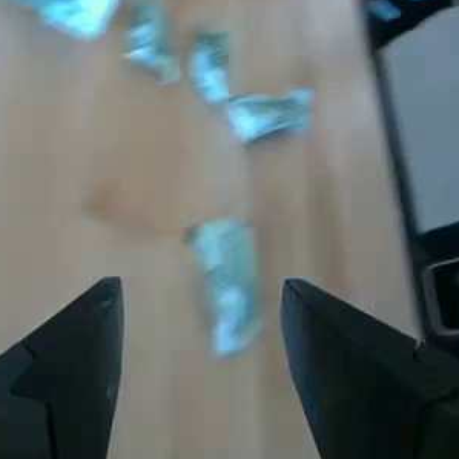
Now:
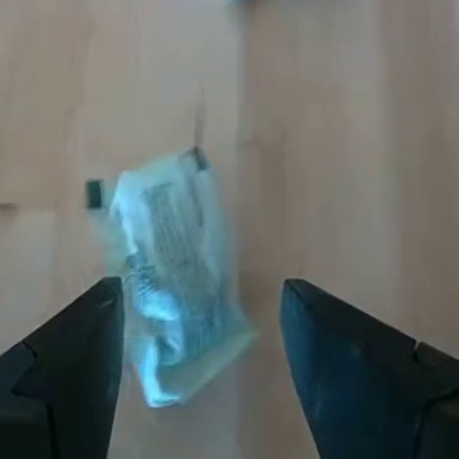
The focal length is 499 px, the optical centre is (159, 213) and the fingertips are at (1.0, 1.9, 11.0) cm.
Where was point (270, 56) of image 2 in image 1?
[260, 177]
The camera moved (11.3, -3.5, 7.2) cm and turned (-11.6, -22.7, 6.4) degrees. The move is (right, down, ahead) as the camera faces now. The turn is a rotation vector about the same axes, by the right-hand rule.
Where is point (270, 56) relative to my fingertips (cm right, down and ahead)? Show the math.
Match in image 1: (260, 177)
Lens distortion: small
Without the rotation = (260, 177) rotated by (11.6, 22.7, -6.4) degrees = (495, 28)
Shift in x = 495 - 270 = 225 px
Pixels from centre = 495 - 159 = 336 px
Depth = (focal length × move right - pixels from centre × move ahead) / shift = (499 × 11.3 - 336 × 7.2) / 225 = (5638.7 - 2419.2) / 225 = 3219.5 / 225 = 14.3 cm
Right of the camera = (x - centre x) × depth / focal length = (270 - 159) × 14.3 / 499 = 3.2 cm
Down from the camera = (y - centre y) × depth / focal length = (56 - 213) × 14.3 / 499 = -4.5 cm
Offset = (right, down, depth) - fingertips = (3.2, -4.5, 14.3) - (1.0, 1.9, 11.0) = (2.2, -6.4, 3.3) cm
Between the fingers? no
